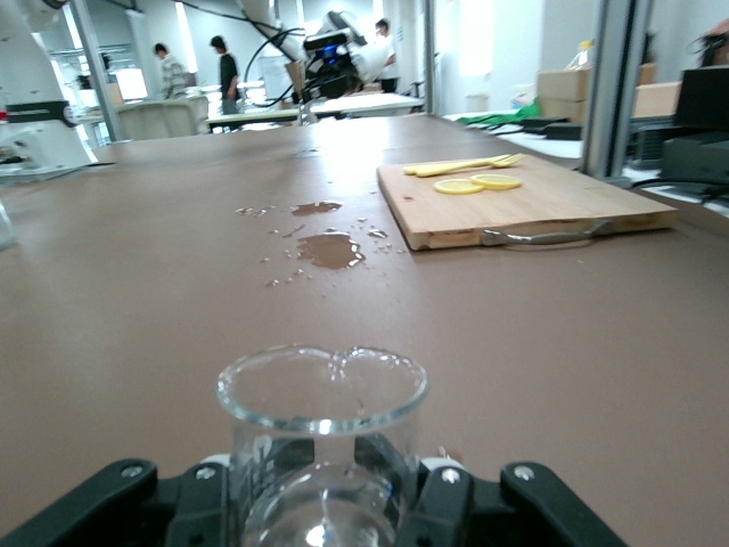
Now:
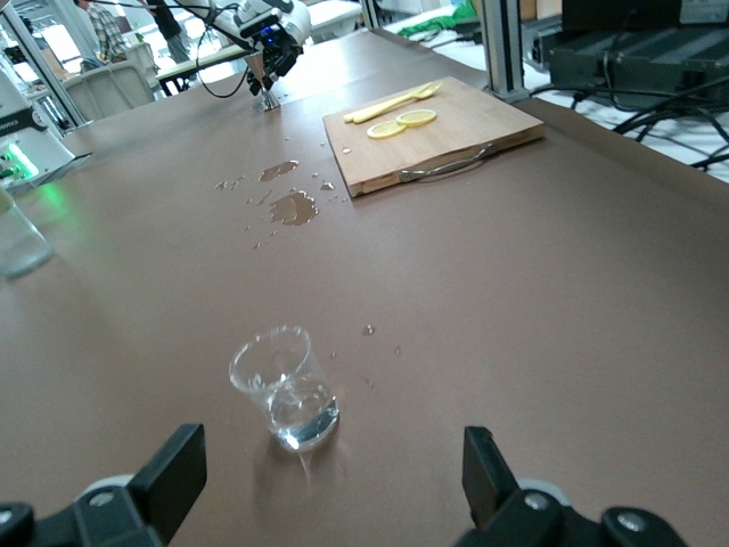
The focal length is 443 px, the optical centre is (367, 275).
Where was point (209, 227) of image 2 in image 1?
[214, 250]
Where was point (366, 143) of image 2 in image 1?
[433, 195]
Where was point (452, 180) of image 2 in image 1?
[554, 254]
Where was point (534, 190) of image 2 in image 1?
[689, 287]
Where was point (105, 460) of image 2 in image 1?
out of view
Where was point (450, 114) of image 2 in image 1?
[539, 185]
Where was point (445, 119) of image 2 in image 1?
[534, 188]
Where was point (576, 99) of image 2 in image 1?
[704, 198]
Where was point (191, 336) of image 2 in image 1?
[136, 394]
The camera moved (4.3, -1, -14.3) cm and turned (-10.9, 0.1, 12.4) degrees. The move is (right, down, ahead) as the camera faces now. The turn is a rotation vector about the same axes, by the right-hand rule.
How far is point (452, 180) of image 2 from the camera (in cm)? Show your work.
Match in image 1: (554, 254)
Lens distortion: small
Corrected for the turn = (554, 254) rotated by (10.9, -0.1, -12.4) degrees = (541, 127)
Shift in x = 541 - 452 = 89 px
Pixels from centre = 541 - 367 = 174 px
Depth = (focal length * move right - pixels from centre * move ahead) / shift = (443 * 4.3 - 174 * (-14.3)) / 89 = (1904.9 - (-2488.2)) / 89 = 4393.1 / 89 = 49.4 cm
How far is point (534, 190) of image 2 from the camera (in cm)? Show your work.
Match in image 1: (689, 287)
Lens distortion: small
Corrected for the turn = (689, 287) rotated by (10.9, -0.1, -12.4) degrees = (683, 131)
Shift in x = 683 - 534 = 149 px
Pixels from centre = 683 - 367 = 316 px
Depth = (focal length * move right - pixels from centre * move ahead) / shift = (443 * 4.3 - 316 * (-14.3)) / 149 = (1904.9 - (-4518.8)) / 149 = 6423.7 / 149 = 43.1 cm
